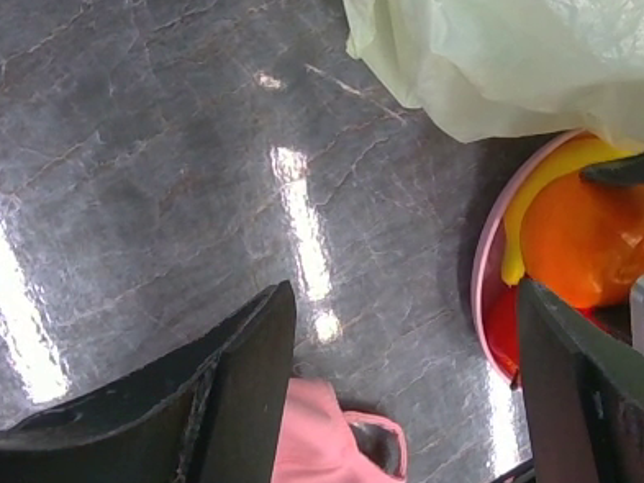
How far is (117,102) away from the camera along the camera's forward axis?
296 mm

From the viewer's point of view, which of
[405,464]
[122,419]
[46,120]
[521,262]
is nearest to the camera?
[122,419]

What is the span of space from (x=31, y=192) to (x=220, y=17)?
113mm

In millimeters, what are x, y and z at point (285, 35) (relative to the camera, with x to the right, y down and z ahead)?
(-17, -101, 316)

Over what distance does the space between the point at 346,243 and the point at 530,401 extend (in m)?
0.243

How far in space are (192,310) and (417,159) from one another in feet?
0.486

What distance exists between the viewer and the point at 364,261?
375 mm

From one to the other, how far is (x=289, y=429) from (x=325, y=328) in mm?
67

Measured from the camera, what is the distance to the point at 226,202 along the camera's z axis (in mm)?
331

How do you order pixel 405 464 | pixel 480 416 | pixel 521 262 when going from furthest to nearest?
pixel 480 416, pixel 405 464, pixel 521 262

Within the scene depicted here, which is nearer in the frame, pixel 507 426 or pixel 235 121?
pixel 235 121

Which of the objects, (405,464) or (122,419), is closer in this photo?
(122,419)

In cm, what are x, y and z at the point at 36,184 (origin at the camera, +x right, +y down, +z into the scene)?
(-12.2, -2.5, 29.4)

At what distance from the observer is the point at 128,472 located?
66mm

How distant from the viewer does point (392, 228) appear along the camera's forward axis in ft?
1.231

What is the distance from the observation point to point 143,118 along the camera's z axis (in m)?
0.303

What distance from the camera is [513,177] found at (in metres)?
0.377

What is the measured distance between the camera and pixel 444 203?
0.385 meters

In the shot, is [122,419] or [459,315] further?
[459,315]

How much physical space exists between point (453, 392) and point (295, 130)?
0.711ft

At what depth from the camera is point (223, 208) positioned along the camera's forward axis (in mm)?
331

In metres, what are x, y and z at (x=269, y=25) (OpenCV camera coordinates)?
(-0.025, -0.104, 0.311)

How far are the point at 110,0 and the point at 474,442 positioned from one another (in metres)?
0.366
